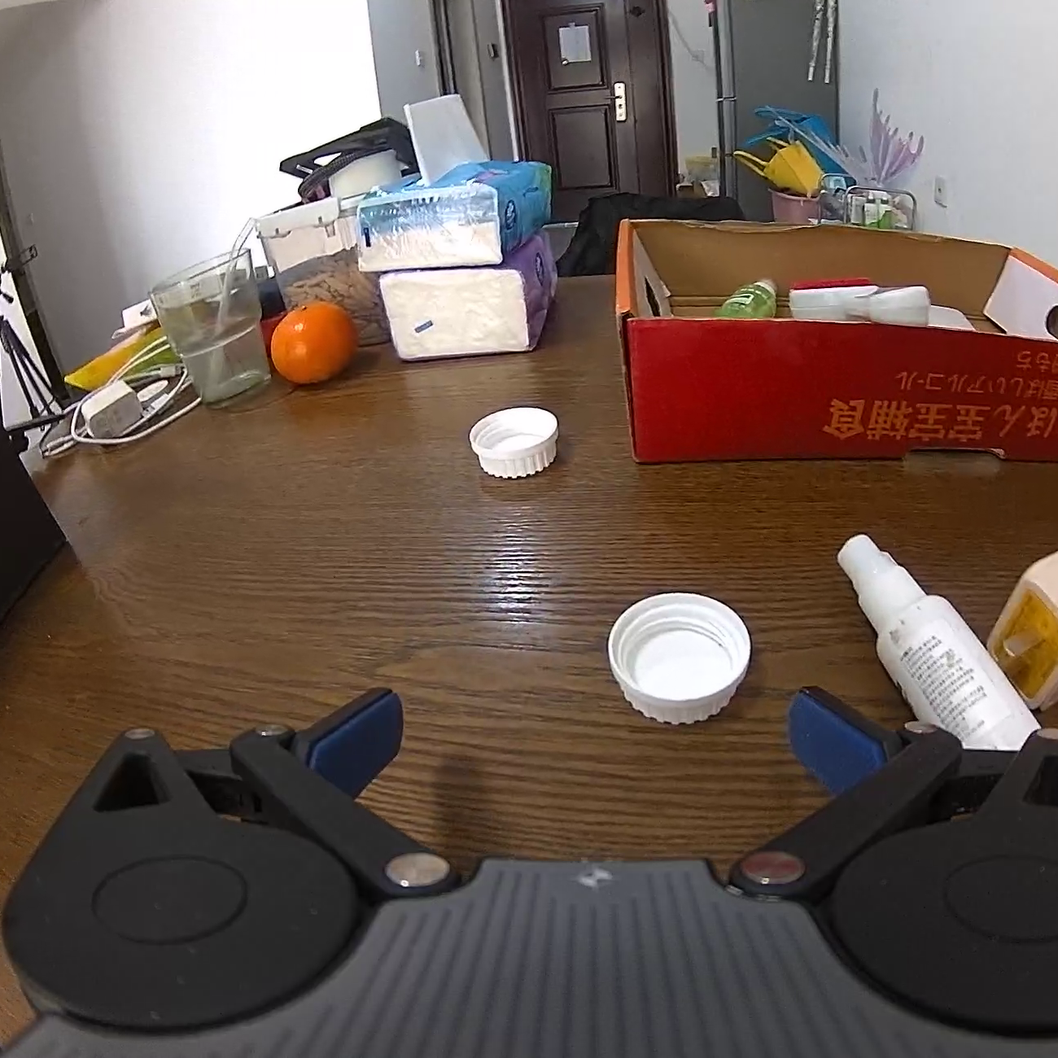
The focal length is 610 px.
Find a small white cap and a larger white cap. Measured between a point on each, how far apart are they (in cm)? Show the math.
Small white cap: pixel (516, 440), depth ≈ 27.9 cm
Larger white cap: pixel (680, 656), depth ≈ 17.8 cm
Gap across the image ≈ 10.2 cm
Depth gap = 27.9 - 17.8 = 10.1 cm
Straight-line distance = √(gap across the image² + depth gap²) = √(10.2² + 10.1²) = 14.4 cm
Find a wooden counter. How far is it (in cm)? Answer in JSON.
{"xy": [276, 587], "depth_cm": 23.3}
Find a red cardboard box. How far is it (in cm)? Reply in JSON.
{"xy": [886, 391], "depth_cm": 24.0}
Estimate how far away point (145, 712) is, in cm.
18.2
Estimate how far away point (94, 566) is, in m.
0.256
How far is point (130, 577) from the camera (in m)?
0.247
